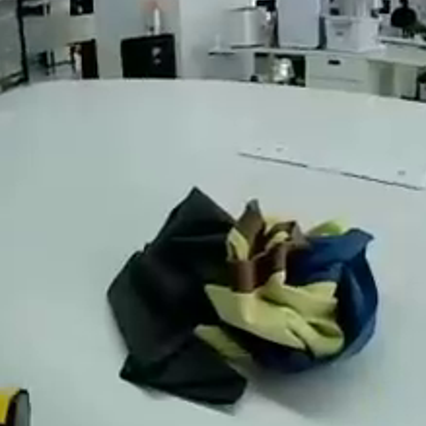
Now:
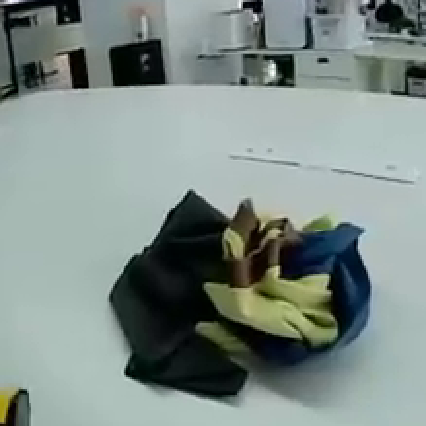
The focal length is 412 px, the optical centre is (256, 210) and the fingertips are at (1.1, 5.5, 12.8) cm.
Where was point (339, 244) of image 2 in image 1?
[347, 251]
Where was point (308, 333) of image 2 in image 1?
[311, 343]
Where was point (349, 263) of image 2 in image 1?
[356, 271]
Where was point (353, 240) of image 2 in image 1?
[361, 247]
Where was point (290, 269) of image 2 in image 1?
[296, 274]
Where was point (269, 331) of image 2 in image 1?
[271, 339]
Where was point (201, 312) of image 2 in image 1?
[201, 315]
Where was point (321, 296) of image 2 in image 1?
[327, 304]
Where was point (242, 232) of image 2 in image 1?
[247, 234]
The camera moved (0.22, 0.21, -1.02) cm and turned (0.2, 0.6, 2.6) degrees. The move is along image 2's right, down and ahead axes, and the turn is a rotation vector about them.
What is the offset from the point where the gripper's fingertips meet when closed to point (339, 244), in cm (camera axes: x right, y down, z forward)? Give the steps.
Match in image 1: (347, 251)
Lens distortion: small
Without the rotation = (347, 251) rotated by (-0.2, -0.6, -2.6) degrees = (344, 248)
Disparity in x = 344 − 339 = 5 px, too small to triangulate
Depth ≈ 31.3 cm
Right of the camera ≈ 6.4 cm
Down from the camera ≈ 2.7 cm
From the fingertips = (right, down, depth) − fingertips = (6.4, 2.7, 31.3) − (1.1, 5.5, 12.8) = (5.3, -2.8, 18.5) cm
Between the fingers? no
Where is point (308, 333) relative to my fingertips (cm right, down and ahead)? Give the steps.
Match in image 1: (311, 343)
Lens distortion: small
Without the rotation = (311, 343) rotated by (-0.2, -0.6, -2.6) degrees = (313, 342)
Disparity in y = 342 − 333 = 9 px, too small to triangulate
Depth ≈ 25.9 cm
Right of the camera ≈ 3.4 cm
Down from the camera ≈ 8.0 cm
From the fingertips = (right, down, depth) − fingertips = (3.4, 8.0, 25.9) − (1.1, 5.5, 12.8) = (2.3, 2.5, 13.1) cm
Between the fingers? no
